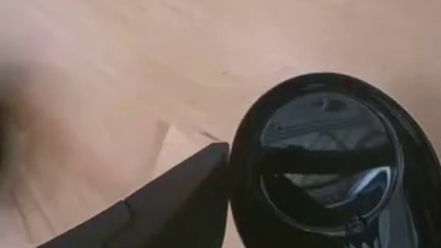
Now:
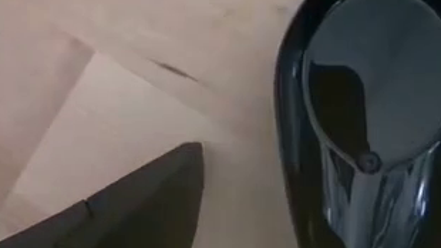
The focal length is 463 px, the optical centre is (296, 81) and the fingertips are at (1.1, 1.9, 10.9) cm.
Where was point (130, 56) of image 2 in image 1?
[187, 127]
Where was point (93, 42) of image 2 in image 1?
[168, 119]
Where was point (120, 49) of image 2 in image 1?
[182, 122]
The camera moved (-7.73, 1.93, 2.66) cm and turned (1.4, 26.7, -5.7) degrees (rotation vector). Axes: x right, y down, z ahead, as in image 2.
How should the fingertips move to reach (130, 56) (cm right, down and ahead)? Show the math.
In image 1: (187, 127)
Lens distortion: small
With the camera's turn undone = (187, 127) rotated by (-1.4, -26.7, 5.7) degrees = (-99, 126)
Parallax in x = -99 − 130 = -229 px
Pixels from centre = -99 − 296 = -395 px
Depth = (focal length × move right − pixels from centre × move ahead) / parallax = (463 × (-7.73) − (-395) × 2.66) / (-229) = (-3578.99 − (-1050.7)) / (-229) = -2528.29 / (-229) = 11.0 cm
Right of the camera = (x − centre x) × depth / focal length = (130 − 296) × 11.0 / 463 = -3.9 cm
Down from the camera = (y − centre y) × depth / focal length = (56 − 81) × 11.0 / 463 = -0.6 cm
From the fingertips = (right, down, depth) − fingertips = (-3.9, -0.6, 11.0) − (1.1, 1.9, 10.9) = (-5.0, -2.5, 0.1) cm
Between the fingers? no
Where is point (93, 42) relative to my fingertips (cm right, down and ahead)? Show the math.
In image 1: (168, 119)
Lens distortion: small
With the camera's turn undone = (168, 119) rotated by (-1.4, -26.7, 5.7) degrees = (-129, 114)
Parallax in x = -129 − 93 = -222 px
Pixels from centre = -129 − 296 = -425 px
Depth = (focal length × move right − pixels from centre × move ahead) / parallax = (463 × (-7.73) − (-425) × 2.66) / (-222) = (-3578.99 − (-1130.5)) / (-222) = -2448.49 / (-222) = 11.0 cm
Right of the camera = (x − centre x) × depth / focal length = (93 − 296) × 11.0 / 463 = -4.8 cm
Down from the camera = (y − centre y) × depth / focal length = (42 − 81) × 11.0 / 463 = -0.9 cm
From the fingertips = (right, down, depth) − fingertips = (-4.8, -0.9, 11.0) − (1.1, 1.9, 10.9) = (-5.9, -2.8, 0.1) cm
Between the fingers? no
